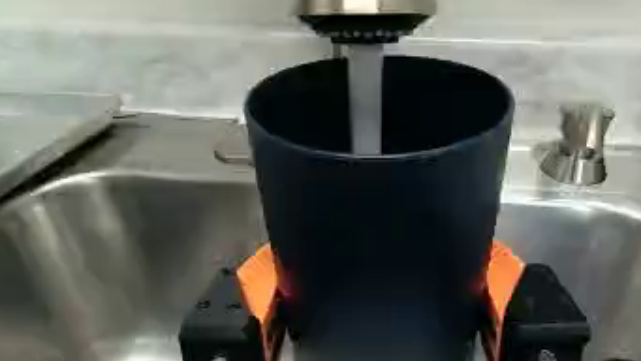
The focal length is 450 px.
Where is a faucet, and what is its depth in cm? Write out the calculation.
Position in the image: (572, 160)
Opposite edges: (571, 182), (581, 104)
Size in pixels = √((581 - 571)² + (182 - 104)²) = 79 px
True size ≈ 6.5 cm
Distance from the camera = focal length · true size / size in pixels = 450 · 6.5 / 79 = 37.0 cm
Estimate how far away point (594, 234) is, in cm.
35.4
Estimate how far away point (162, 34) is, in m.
0.471
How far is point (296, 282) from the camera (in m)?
0.113
